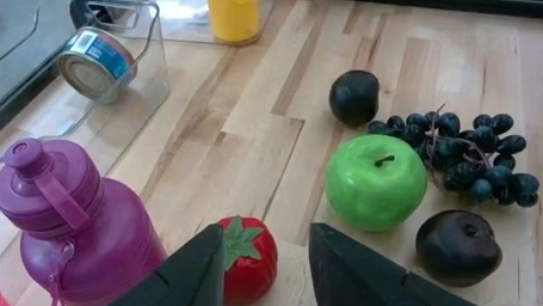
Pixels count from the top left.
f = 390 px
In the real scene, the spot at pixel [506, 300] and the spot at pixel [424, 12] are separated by 427 millimetres, point to point.
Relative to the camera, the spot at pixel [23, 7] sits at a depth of 2519 millimetres.
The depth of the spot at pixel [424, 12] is 591 millimetres.
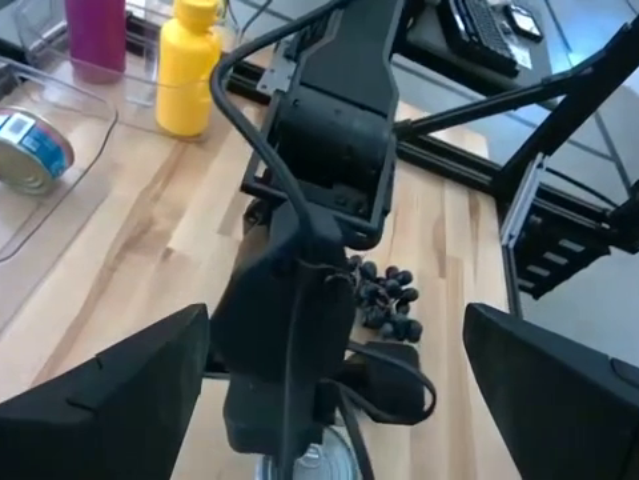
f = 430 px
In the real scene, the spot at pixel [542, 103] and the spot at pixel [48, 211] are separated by 713 millimetres, point to point.
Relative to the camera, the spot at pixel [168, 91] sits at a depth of 537 millimetres.
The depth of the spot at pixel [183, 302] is 446 millimetres.
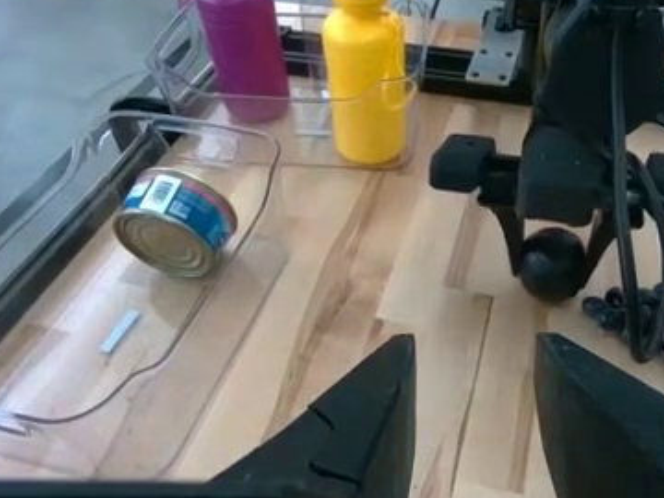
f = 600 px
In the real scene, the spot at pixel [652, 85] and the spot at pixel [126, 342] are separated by 404 millimetres, point to point.
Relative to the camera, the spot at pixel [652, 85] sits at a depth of 281 millimetres.
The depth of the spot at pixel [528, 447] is 378 millimetres.
